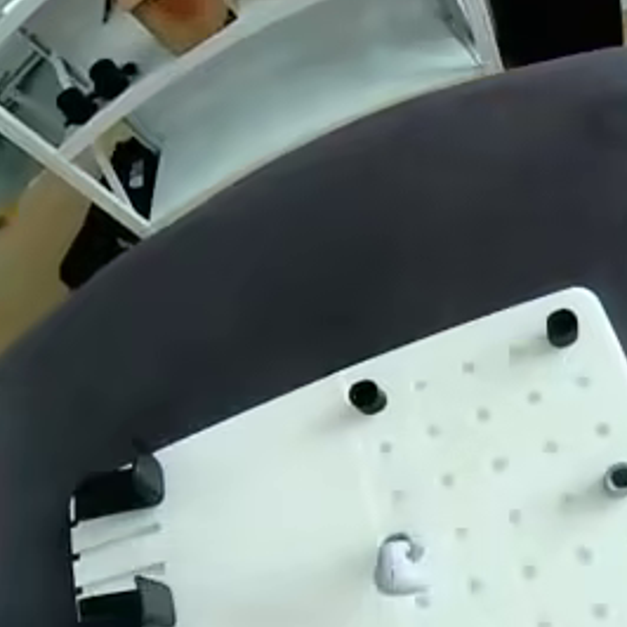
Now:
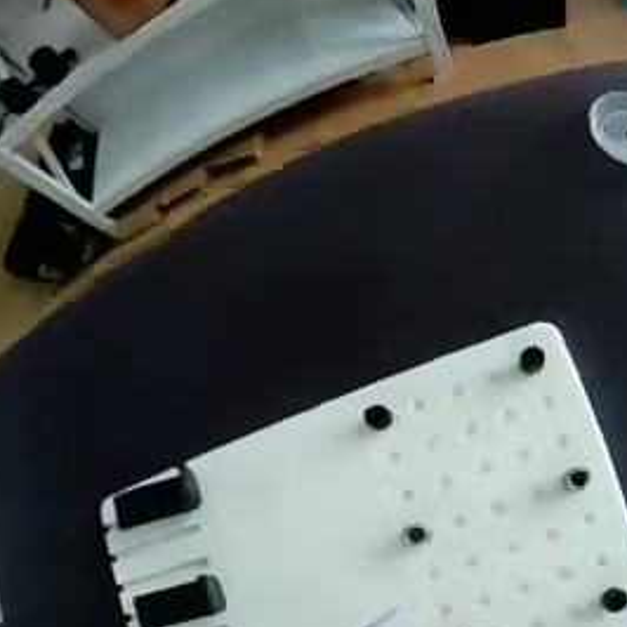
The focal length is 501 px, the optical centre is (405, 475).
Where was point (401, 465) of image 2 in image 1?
[393, 458]
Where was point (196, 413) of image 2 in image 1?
[177, 396]
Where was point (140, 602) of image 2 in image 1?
[83, 604]
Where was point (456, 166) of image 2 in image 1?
[483, 133]
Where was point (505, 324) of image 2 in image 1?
[533, 291]
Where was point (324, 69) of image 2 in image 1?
[381, 99]
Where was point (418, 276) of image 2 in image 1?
[433, 243]
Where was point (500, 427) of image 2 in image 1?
[521, 412]
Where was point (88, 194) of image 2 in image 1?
[145, 211]
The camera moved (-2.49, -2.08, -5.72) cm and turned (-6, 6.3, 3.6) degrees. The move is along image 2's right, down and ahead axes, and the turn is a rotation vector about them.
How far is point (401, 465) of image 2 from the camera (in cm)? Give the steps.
Same point in image 1: (393, 458)
Lens distortion: small
Without the rotation = (393, 458) rotated by (6, -6.3, -3.6) degrees = (334, 407)
Parallax in x = 334 - 401 = -67 px
Pixels from centre = 334 - 405 = -71 px
Depth = (focal length * move right - pixels from centre * move ahead) / parallax = (501 * (-2.49) - (-71) * (-5.72)) / (-67) = (-1247.49 - 406.12) / (-67) = -1653.61 / (-67) = 24.7 cm
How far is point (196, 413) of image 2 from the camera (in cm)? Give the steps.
Same point in image 1: (177, 396)
Lens distortion: too large to triangulate
Depth by eye ~ 28.3 cm
